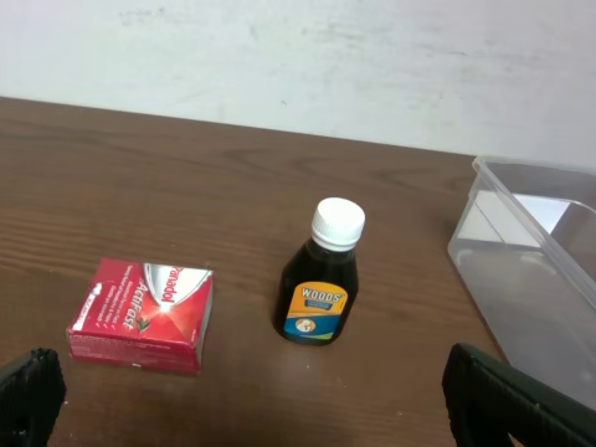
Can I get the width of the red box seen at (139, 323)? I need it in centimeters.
8.3
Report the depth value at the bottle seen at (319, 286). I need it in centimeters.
26.2
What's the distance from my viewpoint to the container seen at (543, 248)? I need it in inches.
10.8
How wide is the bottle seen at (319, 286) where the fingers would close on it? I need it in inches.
1.8
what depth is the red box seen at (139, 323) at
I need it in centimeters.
26.1
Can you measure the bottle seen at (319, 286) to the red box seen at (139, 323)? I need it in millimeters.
119
